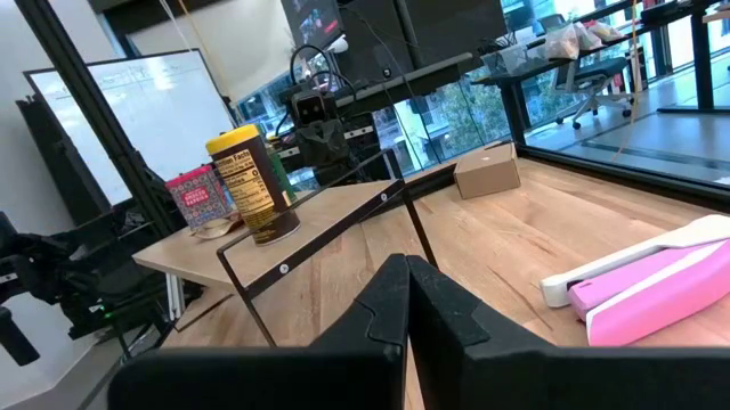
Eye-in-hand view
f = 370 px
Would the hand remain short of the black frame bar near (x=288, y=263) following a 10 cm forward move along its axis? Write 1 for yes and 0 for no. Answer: 1
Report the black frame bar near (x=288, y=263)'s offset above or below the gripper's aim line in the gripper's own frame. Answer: down 8.7 cm
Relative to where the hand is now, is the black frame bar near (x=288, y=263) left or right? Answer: left
